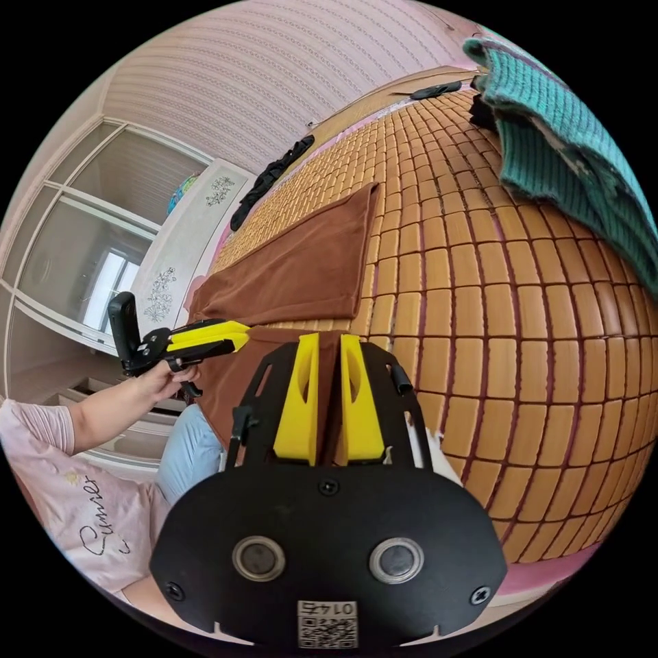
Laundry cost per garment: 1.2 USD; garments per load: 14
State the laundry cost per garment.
The laundry cost per garment is 1.2 USD.
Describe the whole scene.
A person in a pale pink shirt holds a black and yellow gripper beside a bed covered with a tan tiled mat, while a second gripper fills the foreground. Brown fabric lies spread on the mat, and a teal ribbed knit item is at the upper right. Behind them are patterned wallpaper and a white-framed cabinet with glass panels.
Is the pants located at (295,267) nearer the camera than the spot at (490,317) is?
No.
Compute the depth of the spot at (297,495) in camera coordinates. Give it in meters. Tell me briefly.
Estimated at 0.041 m.
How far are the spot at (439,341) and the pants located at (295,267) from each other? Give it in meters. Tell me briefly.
About 0.216 m.
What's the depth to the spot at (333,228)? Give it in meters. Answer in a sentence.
The depth is 0.237 m.
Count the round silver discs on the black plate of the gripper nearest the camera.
There are two round silver discs on the plate.
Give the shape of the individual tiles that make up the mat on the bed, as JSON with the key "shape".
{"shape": "rectangular"}
